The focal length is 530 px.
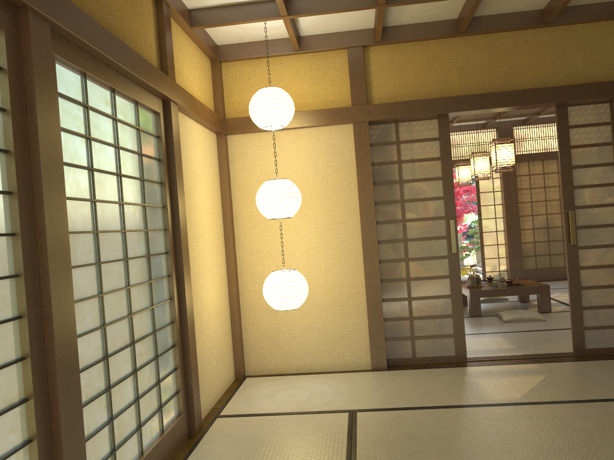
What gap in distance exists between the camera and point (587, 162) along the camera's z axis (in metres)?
4.72

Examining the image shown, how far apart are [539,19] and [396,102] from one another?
1.40 meters

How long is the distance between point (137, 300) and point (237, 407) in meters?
1.49

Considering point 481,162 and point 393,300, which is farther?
point 481,162

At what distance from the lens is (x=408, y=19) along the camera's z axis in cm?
456

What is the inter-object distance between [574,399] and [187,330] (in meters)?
2.67

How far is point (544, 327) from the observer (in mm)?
5907

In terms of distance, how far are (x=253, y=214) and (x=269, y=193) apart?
2.96ft

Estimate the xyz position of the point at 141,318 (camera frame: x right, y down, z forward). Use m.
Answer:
(-0.92, 0.49, 2.97)

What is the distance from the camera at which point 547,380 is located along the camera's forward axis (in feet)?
13.4

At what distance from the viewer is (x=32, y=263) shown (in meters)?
1.97

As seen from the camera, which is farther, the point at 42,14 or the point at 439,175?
the point at 439,175

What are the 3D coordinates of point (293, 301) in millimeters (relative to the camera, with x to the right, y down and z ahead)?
(-103, 545, 4048)

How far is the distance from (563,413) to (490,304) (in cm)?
441

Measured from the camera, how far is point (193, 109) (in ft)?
12.9

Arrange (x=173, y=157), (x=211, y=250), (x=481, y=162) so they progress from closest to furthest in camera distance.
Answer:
1. (x=173, y=157)
2. (x=211, y=250)
3. (x=481, y=162)

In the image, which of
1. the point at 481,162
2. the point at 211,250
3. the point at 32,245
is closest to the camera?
the point at 32,245

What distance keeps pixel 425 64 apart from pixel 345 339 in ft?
8.40

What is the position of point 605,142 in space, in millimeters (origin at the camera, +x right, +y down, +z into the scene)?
(2643, -778, 4711)

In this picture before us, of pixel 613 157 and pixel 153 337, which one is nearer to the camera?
pixel 153 337

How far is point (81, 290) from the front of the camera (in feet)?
7.75

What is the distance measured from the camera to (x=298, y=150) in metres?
4.84

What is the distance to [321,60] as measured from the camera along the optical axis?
4.82 meters
